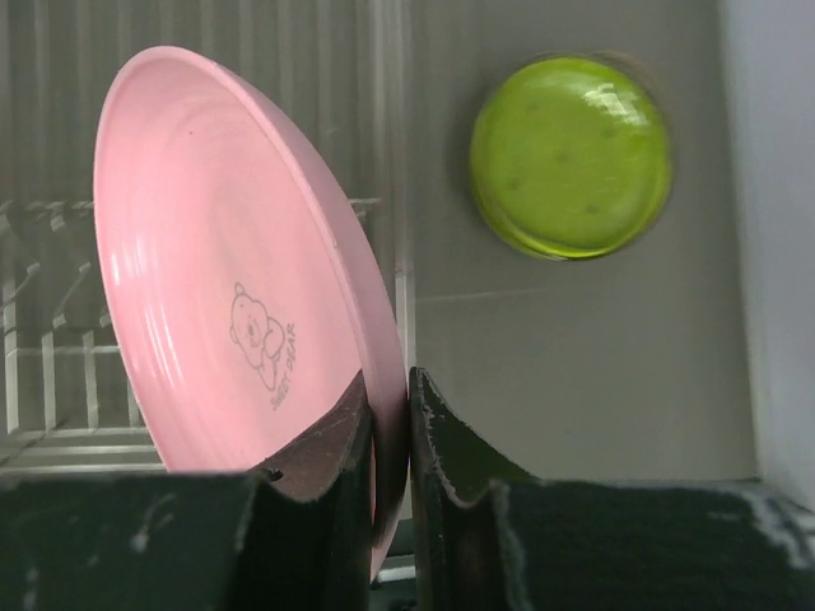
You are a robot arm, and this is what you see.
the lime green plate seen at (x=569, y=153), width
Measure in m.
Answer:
0.155 metres
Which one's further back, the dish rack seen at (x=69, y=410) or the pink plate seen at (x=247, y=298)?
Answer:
the dish rack
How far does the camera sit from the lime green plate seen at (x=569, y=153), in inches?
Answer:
15.2 inches
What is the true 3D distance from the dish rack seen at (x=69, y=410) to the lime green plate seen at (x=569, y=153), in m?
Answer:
0.445 metres
